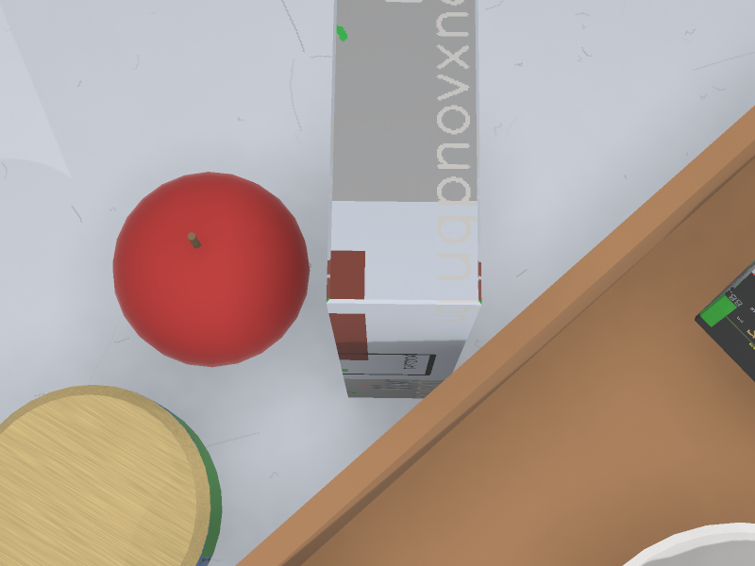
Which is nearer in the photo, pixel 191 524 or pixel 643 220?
pixel 643 220

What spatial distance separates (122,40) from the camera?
16.81 inches

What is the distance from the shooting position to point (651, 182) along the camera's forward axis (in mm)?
411

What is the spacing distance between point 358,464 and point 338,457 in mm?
121

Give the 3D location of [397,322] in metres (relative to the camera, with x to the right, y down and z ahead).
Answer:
(0.005, 0.010, 0.254)

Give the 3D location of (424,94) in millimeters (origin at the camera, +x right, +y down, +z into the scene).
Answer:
(11, -45, 246)

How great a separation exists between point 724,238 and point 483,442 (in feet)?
0.405

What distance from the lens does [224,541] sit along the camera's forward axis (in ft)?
1.243

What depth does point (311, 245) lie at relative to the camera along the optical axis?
40.6 centimetres

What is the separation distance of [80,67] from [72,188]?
0.052 metres

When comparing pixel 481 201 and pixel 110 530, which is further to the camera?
pixel 481 201

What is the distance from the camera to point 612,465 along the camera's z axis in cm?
38.2

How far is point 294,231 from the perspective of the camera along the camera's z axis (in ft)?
1.182

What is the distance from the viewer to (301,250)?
14.23 inches

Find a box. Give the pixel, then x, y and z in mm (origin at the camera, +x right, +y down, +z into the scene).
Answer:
(403, 192), at (6, -21, 240)

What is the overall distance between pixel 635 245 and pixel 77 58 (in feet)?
0.833

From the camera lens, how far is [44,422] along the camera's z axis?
354 mm

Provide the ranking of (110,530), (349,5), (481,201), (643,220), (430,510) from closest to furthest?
1. (349,5)
2. (643,220)
3. (110,530)
4. (430,510)
5. (481,201)
